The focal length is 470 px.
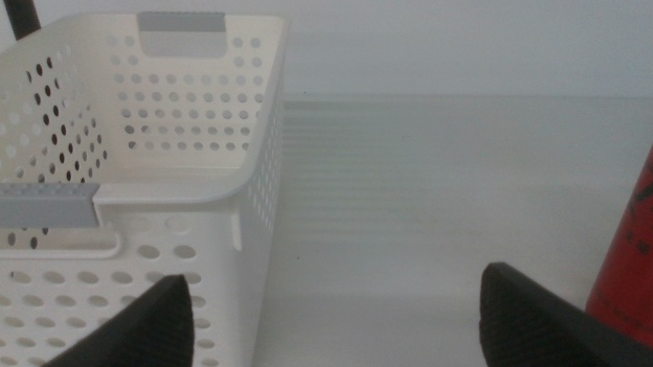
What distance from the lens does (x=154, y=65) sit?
41.7cm

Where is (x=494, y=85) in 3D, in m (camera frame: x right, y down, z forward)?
(0.218, -0.128, 0.619)

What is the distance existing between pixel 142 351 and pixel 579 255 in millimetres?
371

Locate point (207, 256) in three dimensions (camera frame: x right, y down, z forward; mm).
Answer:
(-52, 32, 210)

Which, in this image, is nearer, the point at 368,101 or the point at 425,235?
the point at 425,235

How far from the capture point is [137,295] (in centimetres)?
22.0

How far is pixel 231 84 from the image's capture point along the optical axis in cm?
42.2

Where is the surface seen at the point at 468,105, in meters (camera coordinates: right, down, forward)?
(0.195, -0.108, 0.653)

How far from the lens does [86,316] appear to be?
0.741 ft

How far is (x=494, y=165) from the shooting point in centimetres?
50.7

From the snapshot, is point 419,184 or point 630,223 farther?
point 419,184

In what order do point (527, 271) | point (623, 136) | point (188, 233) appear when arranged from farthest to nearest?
point (623, 136)
point (527, 271)
point (188, 233)

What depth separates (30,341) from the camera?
0.237 metres

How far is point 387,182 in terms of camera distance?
47.9 cm

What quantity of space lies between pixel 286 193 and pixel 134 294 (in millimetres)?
248

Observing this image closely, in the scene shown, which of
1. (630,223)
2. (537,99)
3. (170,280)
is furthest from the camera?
(537,99)

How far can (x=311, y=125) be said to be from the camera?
1.997 ft

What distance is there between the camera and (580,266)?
365 mm

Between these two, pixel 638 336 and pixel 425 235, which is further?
pixel 425 235

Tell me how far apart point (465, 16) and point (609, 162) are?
0.235m

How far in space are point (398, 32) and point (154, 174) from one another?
13.25 inches

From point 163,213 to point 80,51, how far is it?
276mm
